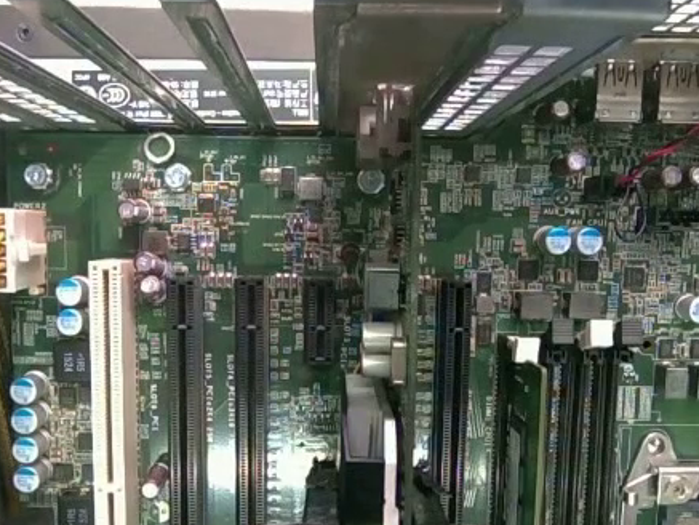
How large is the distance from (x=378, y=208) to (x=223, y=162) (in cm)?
4.9

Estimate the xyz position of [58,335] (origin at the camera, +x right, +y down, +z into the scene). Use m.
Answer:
(-0.089, 0.022, 0.190)

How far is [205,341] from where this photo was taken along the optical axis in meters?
0.192

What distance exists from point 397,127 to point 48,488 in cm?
15.2

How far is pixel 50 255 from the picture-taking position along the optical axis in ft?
0.620

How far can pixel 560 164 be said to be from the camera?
0.191 metres

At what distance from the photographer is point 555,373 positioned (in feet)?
0.639

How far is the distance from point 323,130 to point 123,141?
6.0 centimetres

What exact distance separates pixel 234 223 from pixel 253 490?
0.274 ft

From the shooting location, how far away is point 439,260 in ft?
0.638

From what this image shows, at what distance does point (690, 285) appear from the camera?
198 millimetres

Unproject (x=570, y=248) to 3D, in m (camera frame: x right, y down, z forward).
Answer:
(0.067, -0.004, 0.191)

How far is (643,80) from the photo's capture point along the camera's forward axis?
181mm

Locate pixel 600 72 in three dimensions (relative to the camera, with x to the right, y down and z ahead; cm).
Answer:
(7.0, -5.3, 17.8)

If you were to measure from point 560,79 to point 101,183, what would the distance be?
13.3cm

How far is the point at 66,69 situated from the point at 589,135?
14.6 centimetres

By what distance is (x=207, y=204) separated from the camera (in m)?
0.191

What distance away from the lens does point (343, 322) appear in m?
0.194
